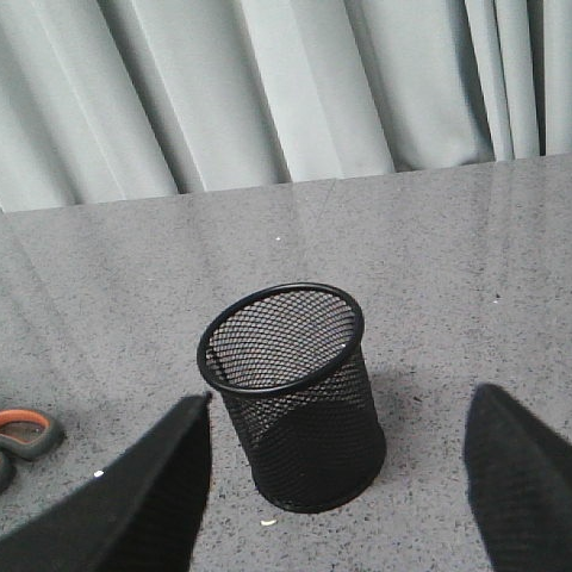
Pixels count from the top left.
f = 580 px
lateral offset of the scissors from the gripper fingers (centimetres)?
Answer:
Left by 21.6 centimetres
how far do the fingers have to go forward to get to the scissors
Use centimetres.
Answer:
25.1 centimetres
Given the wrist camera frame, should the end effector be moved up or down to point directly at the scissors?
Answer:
Down
